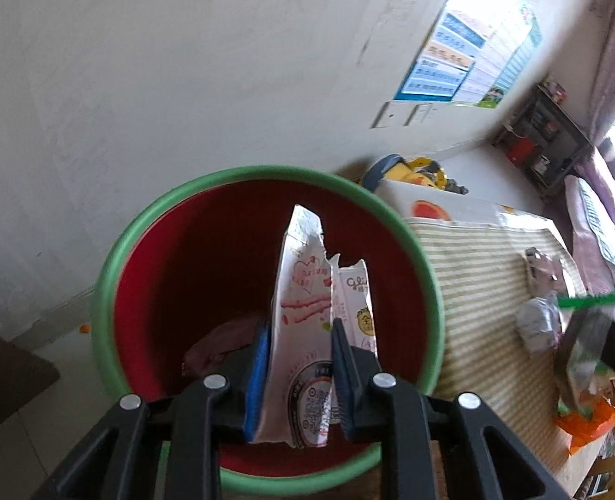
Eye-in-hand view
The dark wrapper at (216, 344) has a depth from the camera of 31 cm.
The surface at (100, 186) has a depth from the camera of 32 cm.
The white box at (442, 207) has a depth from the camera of 34 cm.
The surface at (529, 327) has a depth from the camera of 24 cm.
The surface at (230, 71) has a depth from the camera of 32 cm.
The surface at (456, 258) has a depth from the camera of 29 cm.
